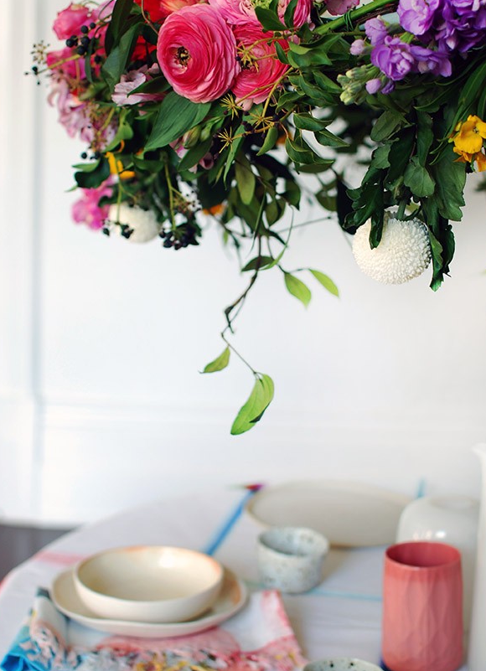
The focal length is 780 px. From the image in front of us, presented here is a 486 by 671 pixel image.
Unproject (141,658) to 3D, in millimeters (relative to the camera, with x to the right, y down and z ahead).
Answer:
(-119, 378, 910)

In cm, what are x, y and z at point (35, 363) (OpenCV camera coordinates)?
(-65, 9, 243)

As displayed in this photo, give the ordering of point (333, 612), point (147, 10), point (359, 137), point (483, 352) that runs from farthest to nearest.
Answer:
point (483, 352), point (359, 137), point (333, 612), point (147, 10)

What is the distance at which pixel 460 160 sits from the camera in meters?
0.68

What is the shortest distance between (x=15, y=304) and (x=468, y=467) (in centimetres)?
144

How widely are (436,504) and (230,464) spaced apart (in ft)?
4.23

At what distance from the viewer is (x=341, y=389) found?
2250mm

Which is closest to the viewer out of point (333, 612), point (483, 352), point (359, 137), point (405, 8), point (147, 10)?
point (405, 8)

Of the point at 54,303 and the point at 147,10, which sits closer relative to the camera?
the point at 147,10

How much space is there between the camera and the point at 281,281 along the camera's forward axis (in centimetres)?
225

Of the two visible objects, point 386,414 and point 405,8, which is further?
point 386,414

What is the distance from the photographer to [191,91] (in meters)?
0.73

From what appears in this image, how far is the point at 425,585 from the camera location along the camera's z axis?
0.88 metres

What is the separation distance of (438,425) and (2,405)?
4.41ft

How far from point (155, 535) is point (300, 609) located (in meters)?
0.35

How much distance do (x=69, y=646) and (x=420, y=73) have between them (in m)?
0.74

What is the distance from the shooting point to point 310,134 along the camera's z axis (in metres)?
1.96

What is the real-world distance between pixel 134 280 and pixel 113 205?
3.96ft

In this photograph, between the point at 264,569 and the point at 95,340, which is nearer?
the point at 264,569

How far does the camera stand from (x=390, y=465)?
2242mm

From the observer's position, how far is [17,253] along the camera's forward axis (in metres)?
2.39

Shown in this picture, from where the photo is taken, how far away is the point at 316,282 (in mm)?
2214

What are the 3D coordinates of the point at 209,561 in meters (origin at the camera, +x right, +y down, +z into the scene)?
(-0.05, 0.32, 1.10)
